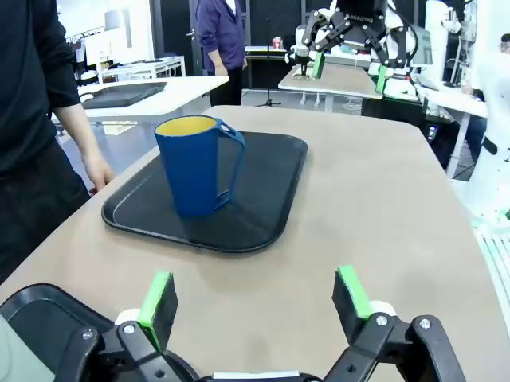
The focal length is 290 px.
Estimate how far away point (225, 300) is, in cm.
27.2
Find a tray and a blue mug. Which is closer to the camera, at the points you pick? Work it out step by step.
Tray: pixel (249, 223), depth ≈ 36.5 cm
Blue mug: pixel (186, 139), depth ≈ 31.4 cm
Depths: 31.4 < 36.5
Answer: blue mug
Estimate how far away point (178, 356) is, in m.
0.217
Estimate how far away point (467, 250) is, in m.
0.304
